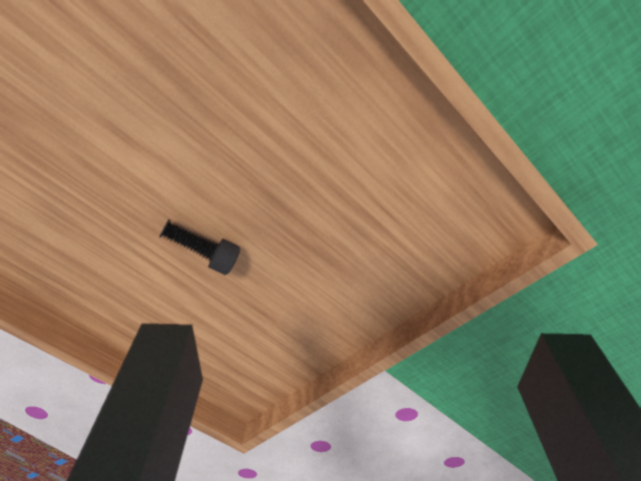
Camera-to-tray at column 266, row 172 range? Reply in plain English.
Roughly 0.152 m.
Report the depth value at the bolt at column 213, row 252. Reply in plain English.
About 0.162 m.
In this image, which is closer: pixel column 279, row 117 or pixel column 495, row 389? Reply in plain English.
The closer one is pixel column 279, row 117.
